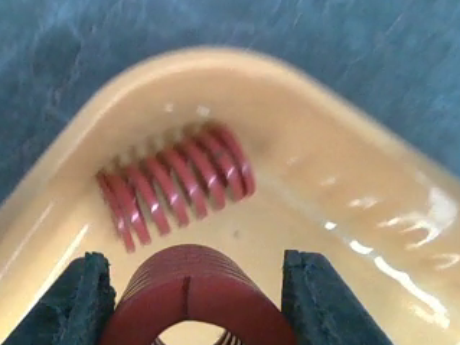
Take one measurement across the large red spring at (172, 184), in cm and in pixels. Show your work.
True span: about 4.9 cm
Edges: (112, 213), (243, 151)
Span in pixels = sqrt((243 - 112)^2 + (213 - 151)^2) = 145 px
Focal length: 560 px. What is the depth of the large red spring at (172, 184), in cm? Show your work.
Distance from the camera = focal length * true span / span in pixels = 560 * 4.9 / 145 = 18.9 cm
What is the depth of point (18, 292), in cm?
20.0
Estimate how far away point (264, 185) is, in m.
0.23
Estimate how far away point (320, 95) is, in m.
0.17
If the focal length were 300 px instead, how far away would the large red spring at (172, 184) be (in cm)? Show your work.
Distance from the camera = focal length * true span / span in pixels = 300 * 4.9 / 145 = 10.1 cm
